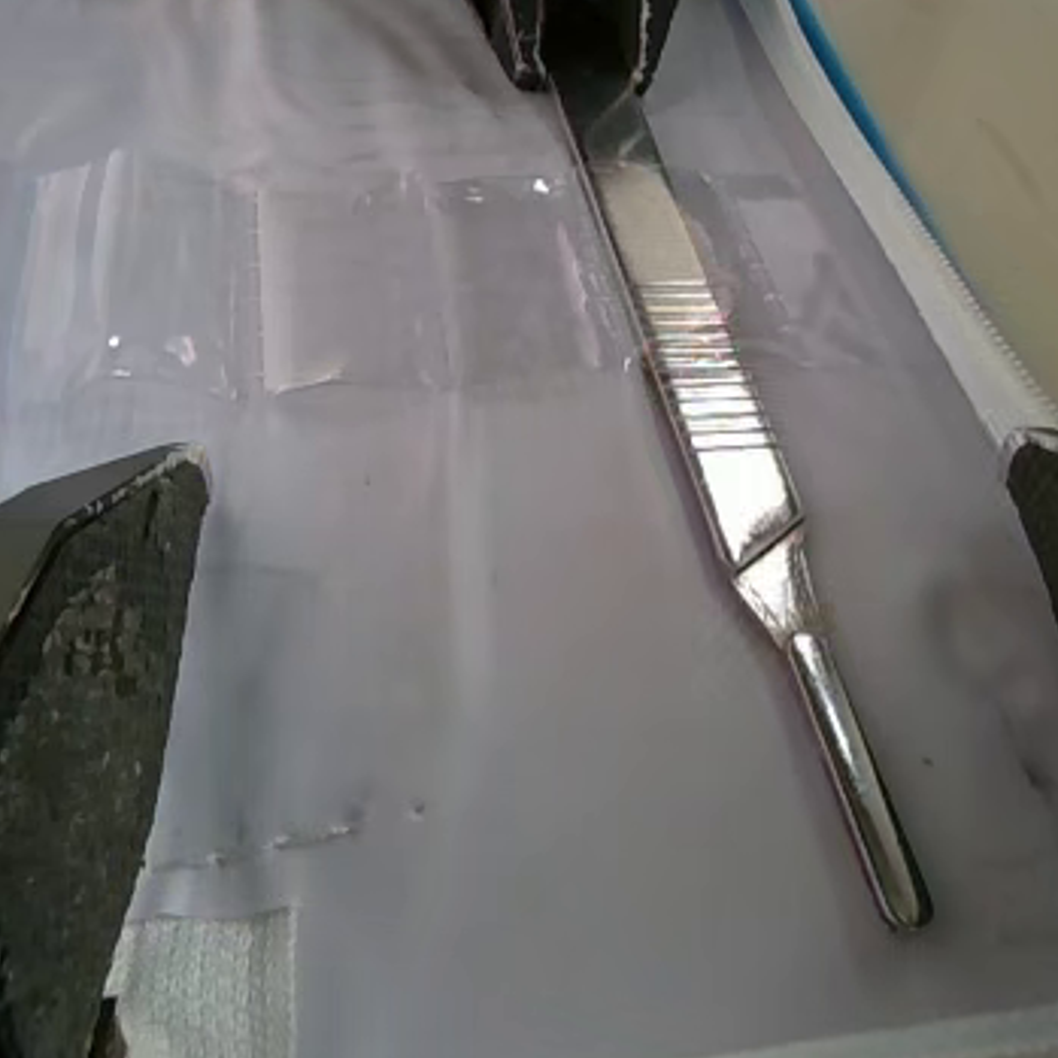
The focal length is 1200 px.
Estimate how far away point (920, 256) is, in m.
0.124
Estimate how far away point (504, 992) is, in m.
0.077
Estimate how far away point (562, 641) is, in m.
0.095
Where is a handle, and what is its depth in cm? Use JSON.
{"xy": [883, 853], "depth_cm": 8.4}
